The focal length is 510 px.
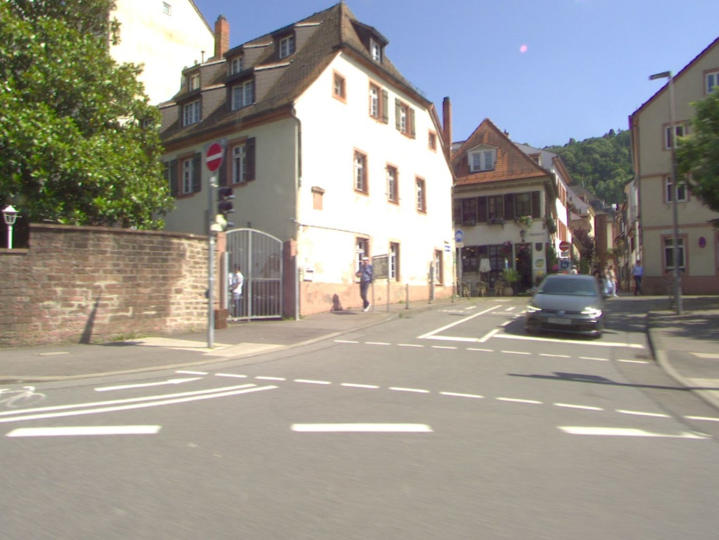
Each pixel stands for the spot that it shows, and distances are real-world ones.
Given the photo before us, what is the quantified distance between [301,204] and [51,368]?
9736 mm

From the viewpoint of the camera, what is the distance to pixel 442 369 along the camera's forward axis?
8476 millimetres

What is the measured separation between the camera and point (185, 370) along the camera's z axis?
317 inches

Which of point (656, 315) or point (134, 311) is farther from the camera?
point (656, 315)

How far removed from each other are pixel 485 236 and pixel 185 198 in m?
19.2

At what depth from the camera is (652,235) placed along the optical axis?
95.9 feet

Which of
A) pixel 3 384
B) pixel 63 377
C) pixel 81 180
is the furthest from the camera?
pixel 81 180

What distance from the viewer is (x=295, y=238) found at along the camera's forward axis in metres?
16.3

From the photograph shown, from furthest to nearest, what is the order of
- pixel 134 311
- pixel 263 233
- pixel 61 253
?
pixel 263 233, pixel 134 311, pixel 61 253

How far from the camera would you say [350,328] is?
1290 cm

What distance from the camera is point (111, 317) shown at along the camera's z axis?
11.2 metres

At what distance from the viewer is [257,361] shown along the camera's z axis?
877cm

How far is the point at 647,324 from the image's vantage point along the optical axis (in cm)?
1557

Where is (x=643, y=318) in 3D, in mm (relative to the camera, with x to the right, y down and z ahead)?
(8986, 1480, 16648)

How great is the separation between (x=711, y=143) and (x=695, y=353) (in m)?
7.04

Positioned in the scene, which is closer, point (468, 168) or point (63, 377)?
point (63, 377)

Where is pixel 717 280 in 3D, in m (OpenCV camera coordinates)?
(18.73, 0.53, 27.69)

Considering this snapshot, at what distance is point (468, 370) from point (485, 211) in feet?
81.3

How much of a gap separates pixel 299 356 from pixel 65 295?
548cm

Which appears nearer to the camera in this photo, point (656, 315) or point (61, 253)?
point (61, 253)

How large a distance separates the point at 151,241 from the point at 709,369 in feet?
37.8

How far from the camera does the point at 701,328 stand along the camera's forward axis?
1366 centimetres

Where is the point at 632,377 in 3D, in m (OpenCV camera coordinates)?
(4.42, 1.68, 8.51)
